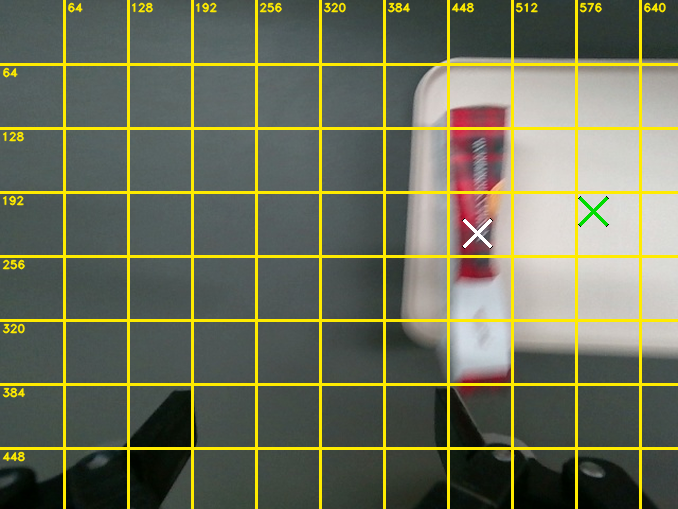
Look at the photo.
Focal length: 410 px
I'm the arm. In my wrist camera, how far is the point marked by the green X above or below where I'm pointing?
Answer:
In the gripper's frame, the point marked by the green X sits relative to its pointing line, up or down, at 60 mm up.
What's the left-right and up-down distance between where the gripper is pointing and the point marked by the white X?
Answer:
To line the gripper up with the point marked by the white X, it should move 113 mm right and 48 mm up.
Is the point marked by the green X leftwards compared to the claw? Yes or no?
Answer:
No
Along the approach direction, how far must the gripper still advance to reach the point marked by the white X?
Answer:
Only counting the approach direction, the point marked by the white X is forward of the fingertip plane by 149 mm.
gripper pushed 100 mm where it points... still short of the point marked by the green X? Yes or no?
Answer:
Yes
